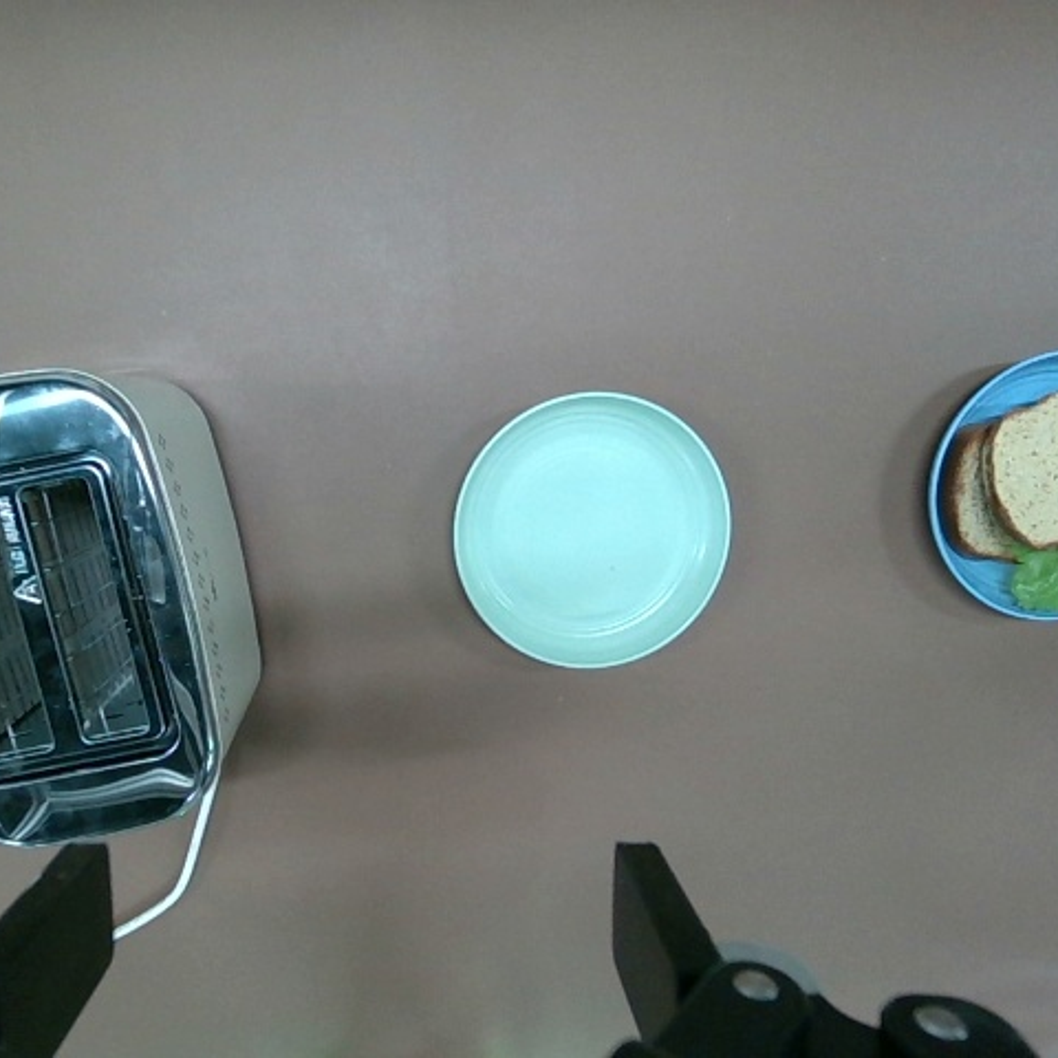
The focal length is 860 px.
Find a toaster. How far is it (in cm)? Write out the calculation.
Position in the image: (47, 508)
Edge pixels: (12, 374), (125, 827)
Span in the image = √((125 - 12)² + (827 - 374)²) = 467 px
True span ≈ 24.3 cm
Distance = focal length × true span / span in the image = 860 × 24.3 / 467 = 44.7 cm
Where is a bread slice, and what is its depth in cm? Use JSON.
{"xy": [1056, 446], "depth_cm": 58.1}
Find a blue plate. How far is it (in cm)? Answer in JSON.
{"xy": [1052, 373], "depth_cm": 61.4}
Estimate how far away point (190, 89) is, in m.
0.566
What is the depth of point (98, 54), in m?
0.560
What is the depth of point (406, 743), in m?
0.650
